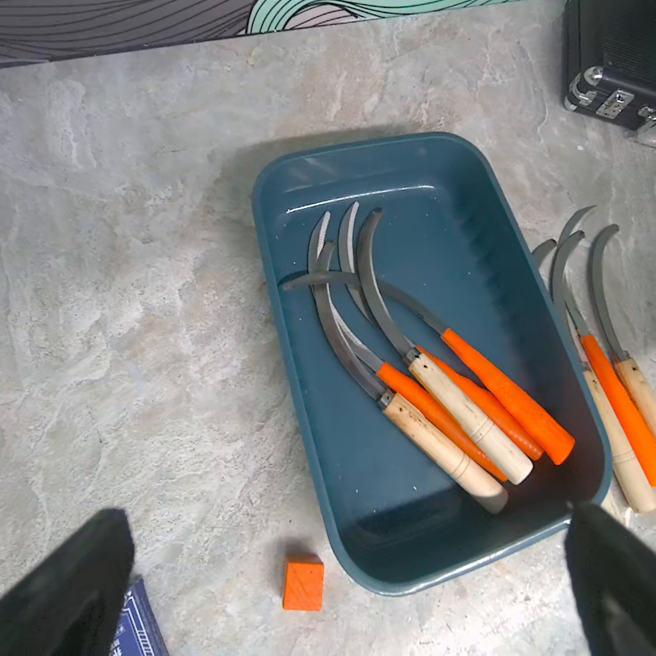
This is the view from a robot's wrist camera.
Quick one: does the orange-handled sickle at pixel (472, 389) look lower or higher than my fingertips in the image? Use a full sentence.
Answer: In the image, the orange-handled sickle at pixel (472, 389) appears higher than the fingertips.
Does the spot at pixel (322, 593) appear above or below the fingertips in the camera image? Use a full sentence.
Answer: The spot at pixel (322, 593) appears below the fingertips in the camera image.
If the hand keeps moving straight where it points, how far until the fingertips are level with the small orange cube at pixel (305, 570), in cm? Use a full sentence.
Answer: The forward offset of the small orange cube at pixel (305, 570) from the gripper's fingertips along the gripper's axis is 14.1 centimeters.
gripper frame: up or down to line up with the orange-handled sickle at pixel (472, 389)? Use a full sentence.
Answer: To aim directly at the orange-handled sickle at pixel (472, 389), the end effector must shift, in its own frame, down.
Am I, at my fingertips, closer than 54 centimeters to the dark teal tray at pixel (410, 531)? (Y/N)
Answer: Y
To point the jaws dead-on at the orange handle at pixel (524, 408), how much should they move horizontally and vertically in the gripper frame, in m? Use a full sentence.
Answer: The sideways and vertical offset from the gripper's axis to the orange handle at pixel (524, 408) is 0.162 meters right and 0.206 meters down.
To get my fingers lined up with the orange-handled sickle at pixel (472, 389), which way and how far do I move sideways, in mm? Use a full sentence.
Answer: For the fingers to line up with the orange-handled sickle at pixel (472, 389), the hand should shift 116 millimeters right.
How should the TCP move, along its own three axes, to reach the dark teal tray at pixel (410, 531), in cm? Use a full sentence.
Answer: In the tool frame, the offset from the fingertips to the dark teal tray at pixel (410, 531) is 5.3 centimeters right, 27.3 centimeters down and 18.0 centimeters forward.
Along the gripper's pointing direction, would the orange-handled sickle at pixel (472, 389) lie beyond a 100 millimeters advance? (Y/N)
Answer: Y
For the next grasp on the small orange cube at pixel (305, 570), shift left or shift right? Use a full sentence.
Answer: Compared with the jaws, the small orange cube at pixel (305, 570) is off to the left.
